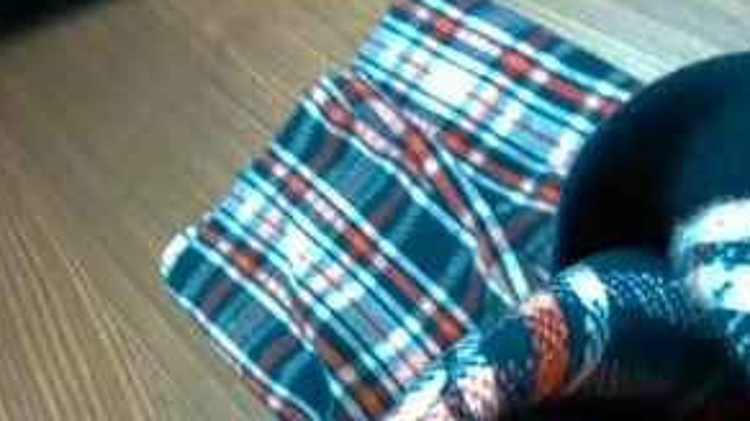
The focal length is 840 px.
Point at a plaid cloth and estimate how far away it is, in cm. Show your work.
Location: (371, 242)
Opposite edges: (245, 378), (560, 40)
Size in the image = sqrt((560 - 245)^2 + (378 - 40)^2) = 462 px
Physical size ≈ 17.6 cm
Depth = focal length * physical size / size in the image = 840 * 17.6 / 462 = 32.0 cm
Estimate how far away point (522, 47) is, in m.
0.319
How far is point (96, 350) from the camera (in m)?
0.388
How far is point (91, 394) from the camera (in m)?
0.378
